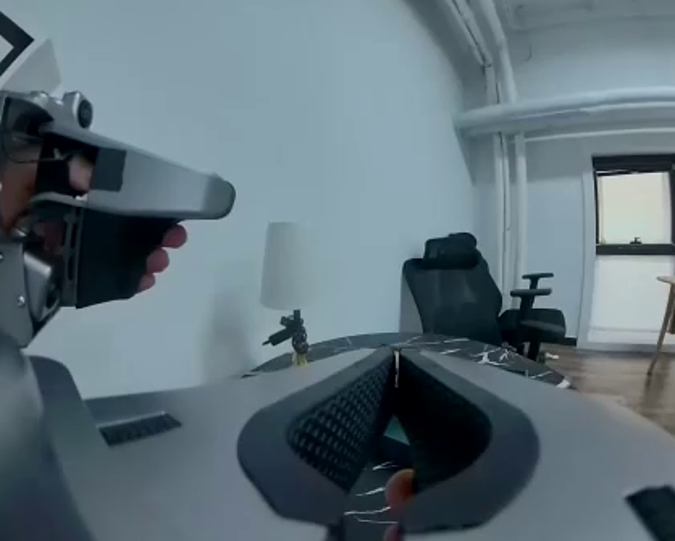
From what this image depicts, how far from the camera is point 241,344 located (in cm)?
73.5

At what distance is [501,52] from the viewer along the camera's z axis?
116.3 centimetres

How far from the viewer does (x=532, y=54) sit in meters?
1.169

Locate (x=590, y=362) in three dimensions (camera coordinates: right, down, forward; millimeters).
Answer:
(2074, 941, 1370)

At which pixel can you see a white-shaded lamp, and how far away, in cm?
(280, 262), 48.8 cm

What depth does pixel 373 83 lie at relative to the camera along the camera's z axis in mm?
950

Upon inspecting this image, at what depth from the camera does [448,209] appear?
1634mm

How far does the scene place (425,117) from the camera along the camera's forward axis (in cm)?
129.1

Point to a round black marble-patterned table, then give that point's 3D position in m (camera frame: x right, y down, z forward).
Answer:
[351, 343], at (0.041, 0.243, 0.820)

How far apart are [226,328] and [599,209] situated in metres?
2.780

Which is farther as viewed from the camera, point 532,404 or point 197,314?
point 197,314

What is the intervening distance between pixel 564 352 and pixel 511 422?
2.681 meters

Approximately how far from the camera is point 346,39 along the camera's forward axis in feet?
2.588

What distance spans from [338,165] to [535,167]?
196.9 cm

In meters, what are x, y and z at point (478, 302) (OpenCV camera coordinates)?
(0.802, 0.215, 1.258)

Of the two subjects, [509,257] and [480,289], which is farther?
[509,257]

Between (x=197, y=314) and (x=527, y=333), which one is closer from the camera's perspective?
(x=197, y=314)

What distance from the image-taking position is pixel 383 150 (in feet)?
3.521

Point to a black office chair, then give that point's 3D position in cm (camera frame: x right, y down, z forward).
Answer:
[461, 278], at (72.5, 6.8, 132.5)

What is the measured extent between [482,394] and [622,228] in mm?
2716
